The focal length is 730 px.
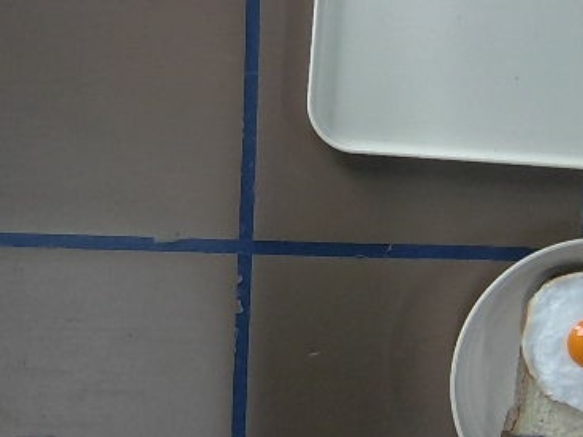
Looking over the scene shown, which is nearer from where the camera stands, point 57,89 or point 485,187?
point 57,89

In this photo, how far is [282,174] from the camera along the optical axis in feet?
1.68

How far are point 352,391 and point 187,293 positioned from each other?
0.14 metres

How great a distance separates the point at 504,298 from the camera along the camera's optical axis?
1.692 feet

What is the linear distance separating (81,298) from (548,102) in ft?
1.16

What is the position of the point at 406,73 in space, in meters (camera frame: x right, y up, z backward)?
(0.079, 0.101, -0.515)

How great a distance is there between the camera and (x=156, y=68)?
49.9cm

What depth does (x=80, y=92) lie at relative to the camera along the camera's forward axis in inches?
19.49

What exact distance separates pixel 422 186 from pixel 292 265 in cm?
10.6

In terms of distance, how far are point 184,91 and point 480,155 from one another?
8.25 inches

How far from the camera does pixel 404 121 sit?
51.6cm

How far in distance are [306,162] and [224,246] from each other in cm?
8.2

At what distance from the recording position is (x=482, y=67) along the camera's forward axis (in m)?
0.52

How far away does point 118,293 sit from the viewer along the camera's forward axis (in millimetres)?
506

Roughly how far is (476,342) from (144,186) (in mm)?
251

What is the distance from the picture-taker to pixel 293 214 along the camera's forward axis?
1.689 feet

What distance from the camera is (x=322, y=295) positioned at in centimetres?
52.0

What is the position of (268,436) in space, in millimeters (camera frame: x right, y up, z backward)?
(-17, -153, -523)

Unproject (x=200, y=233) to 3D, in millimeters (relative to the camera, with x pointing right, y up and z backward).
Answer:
(-64, -11, -509)
